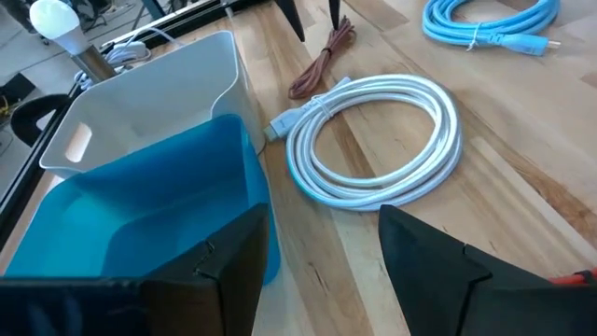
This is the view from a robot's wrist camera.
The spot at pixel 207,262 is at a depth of 6.6 centimetres.
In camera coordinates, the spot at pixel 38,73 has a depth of 366.7 centimetres.
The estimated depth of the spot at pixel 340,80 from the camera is 34.6 centimetres.
